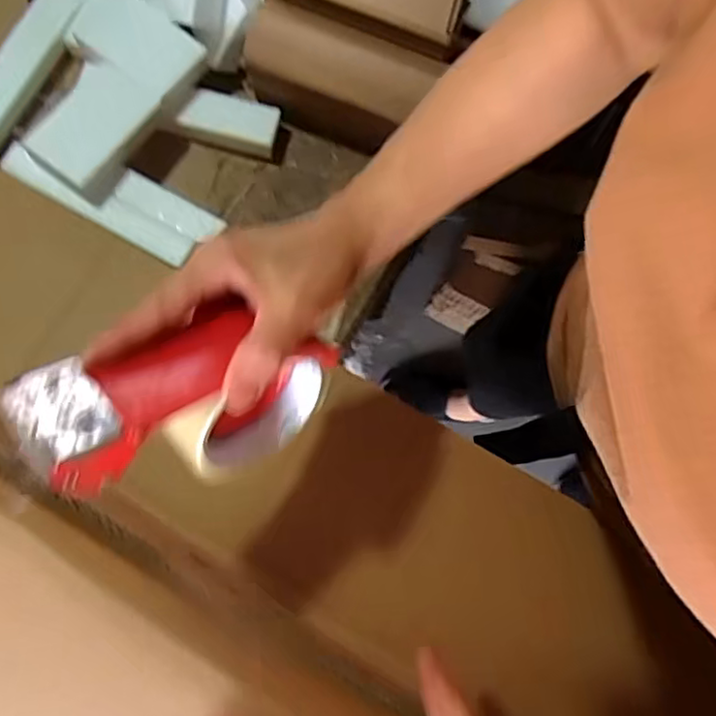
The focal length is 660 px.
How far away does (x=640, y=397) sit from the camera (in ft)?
0.875

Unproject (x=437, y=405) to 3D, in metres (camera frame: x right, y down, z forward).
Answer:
(0.148, 0.090, 1.292)

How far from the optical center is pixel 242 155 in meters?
0.659

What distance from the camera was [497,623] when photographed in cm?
56.0

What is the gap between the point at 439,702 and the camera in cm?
34.6

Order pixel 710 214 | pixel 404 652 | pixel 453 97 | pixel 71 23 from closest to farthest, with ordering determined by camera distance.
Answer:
pixel 710 214
pixel 453 97
pixel 404 652
pixel 71 23

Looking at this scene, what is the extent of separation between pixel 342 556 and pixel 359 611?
0.045 metres

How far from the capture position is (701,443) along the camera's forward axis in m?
0.243

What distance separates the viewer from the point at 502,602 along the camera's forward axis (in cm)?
56.4

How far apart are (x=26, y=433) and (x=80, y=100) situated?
0.424m

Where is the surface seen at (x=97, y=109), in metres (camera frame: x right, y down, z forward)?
(-0.240, -0.229, 0.588)

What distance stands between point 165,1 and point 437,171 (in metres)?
0.400

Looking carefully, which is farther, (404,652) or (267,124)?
(267,124)

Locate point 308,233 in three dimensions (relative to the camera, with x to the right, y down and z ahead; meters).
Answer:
(-0.027, -0.066, 0.354)

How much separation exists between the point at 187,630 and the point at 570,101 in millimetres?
354

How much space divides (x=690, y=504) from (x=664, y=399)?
38 mm

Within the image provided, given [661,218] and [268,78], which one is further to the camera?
[268,78]

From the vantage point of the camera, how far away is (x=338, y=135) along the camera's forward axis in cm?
65.6

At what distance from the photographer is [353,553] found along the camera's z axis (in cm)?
55.1

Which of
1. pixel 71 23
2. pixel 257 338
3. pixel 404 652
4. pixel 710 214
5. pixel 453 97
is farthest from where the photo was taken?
pixel 71 23

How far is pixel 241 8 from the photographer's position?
0.595m

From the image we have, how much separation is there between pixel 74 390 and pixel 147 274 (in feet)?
1.021

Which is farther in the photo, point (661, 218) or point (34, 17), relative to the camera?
point (34, 17)
